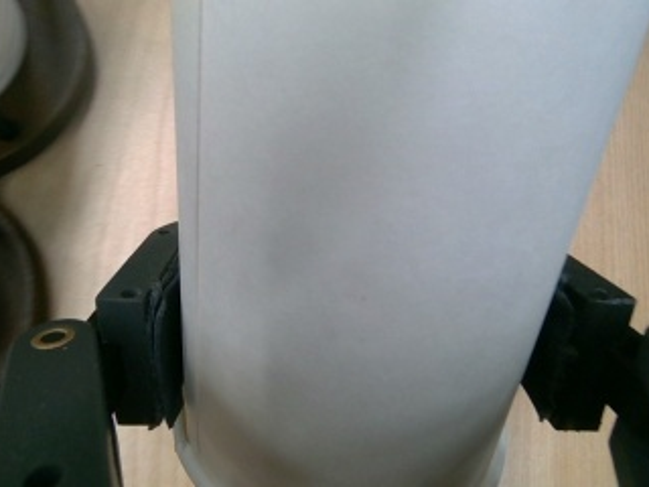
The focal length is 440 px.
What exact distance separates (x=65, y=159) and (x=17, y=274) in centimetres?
5.0

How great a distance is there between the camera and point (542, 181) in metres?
0.050

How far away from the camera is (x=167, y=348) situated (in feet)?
0.237

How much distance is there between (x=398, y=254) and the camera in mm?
49

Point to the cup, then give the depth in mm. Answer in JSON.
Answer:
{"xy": [372, 234], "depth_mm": 48}

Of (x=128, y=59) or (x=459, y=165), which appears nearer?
(x=459, y=165)

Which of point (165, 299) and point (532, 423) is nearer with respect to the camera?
point (165, 299)

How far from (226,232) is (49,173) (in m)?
0.148

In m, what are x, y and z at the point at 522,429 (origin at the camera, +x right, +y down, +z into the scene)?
(0.077, 0.073, 0.177)

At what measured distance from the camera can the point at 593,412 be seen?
75mm

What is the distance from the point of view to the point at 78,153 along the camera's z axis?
16.8 centimetres

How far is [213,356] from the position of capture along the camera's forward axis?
0.062 m

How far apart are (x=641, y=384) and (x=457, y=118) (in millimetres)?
50

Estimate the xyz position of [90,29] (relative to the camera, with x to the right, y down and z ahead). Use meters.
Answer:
(-0.100, -0.092, 0.181)

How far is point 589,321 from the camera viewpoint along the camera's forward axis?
0.070 metres

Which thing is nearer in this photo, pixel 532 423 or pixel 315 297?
pixel 315 297

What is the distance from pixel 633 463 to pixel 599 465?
141 millimetres

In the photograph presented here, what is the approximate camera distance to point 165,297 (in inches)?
2.82
